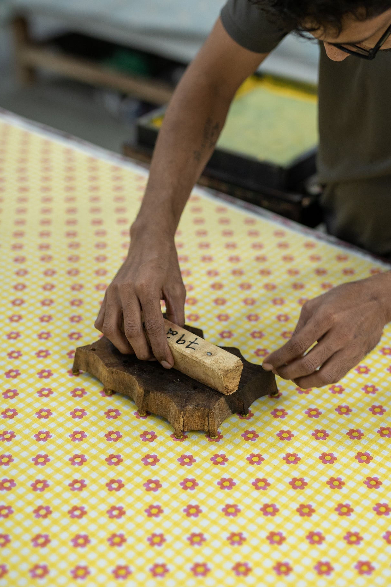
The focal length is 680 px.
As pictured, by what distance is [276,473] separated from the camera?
0.96 m

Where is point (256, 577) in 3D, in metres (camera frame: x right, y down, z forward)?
(0.07, 0.34, 0.82)

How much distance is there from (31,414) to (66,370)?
12 cm

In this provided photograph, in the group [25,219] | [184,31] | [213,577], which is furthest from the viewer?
[184,31]

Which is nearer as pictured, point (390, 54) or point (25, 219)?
point (390, 54)

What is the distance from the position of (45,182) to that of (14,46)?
2.83m

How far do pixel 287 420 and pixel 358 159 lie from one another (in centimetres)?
64

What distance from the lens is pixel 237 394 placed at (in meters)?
1.02

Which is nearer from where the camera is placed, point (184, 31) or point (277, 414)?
point (277, 414)

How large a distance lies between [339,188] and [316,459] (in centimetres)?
75

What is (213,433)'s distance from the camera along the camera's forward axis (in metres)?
1.00

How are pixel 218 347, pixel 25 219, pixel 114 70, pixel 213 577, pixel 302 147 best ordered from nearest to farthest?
pixel 213 577 → pixel 218 347 → pixel 25 219 → pixel 302 147 → pixel 114 70

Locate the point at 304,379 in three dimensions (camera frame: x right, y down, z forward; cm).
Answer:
(17, 13, 104)

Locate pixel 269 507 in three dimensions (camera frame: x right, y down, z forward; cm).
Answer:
(10, 28, 91)

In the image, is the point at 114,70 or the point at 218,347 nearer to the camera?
the point at 218,347

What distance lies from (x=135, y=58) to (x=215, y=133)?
2673 millimetres

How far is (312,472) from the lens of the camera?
960 millimetres

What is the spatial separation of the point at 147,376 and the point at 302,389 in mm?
258

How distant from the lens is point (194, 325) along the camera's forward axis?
124 cm

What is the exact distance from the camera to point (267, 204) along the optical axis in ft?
5.85

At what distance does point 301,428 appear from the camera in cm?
103

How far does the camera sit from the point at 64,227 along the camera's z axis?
59.9 inches

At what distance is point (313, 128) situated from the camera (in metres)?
2.11
